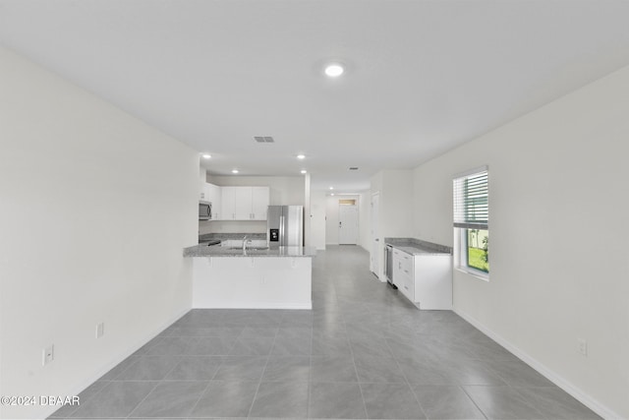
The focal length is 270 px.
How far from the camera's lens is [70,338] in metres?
2.15

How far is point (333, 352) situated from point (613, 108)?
3.17 m

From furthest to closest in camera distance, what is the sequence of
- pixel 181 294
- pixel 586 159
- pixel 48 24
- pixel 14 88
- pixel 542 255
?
pixel 181 294 > pixel 542 255 > pixel 586 159 > pixel 14 88 > pixel 48 24

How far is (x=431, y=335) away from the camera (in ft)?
11.0

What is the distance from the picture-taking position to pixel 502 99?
2391 mm

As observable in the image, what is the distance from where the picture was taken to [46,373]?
6.43 ft

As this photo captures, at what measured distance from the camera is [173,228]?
146 inches

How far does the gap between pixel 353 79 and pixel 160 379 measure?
10.0ft

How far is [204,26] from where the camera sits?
1.48m

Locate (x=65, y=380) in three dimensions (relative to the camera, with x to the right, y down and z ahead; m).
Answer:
(-1.97, 1.34, 2.11)

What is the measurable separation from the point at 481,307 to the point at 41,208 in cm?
462

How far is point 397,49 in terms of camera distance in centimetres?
168

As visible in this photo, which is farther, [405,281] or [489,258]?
[405,281]

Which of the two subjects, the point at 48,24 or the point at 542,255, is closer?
the point at 48,24

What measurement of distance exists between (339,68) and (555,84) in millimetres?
1739

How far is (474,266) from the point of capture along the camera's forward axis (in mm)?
3898

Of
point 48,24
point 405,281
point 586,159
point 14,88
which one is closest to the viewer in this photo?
point 48,24

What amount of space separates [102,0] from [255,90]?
3.55 ft

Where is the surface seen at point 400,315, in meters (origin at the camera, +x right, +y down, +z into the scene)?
(1.30, 1.59, 4.06)

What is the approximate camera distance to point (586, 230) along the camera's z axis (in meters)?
2.13

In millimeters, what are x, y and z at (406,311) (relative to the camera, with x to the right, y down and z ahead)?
(1451, 1598, 4227)

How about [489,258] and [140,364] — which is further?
[489,258]

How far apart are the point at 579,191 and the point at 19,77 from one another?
4208mm
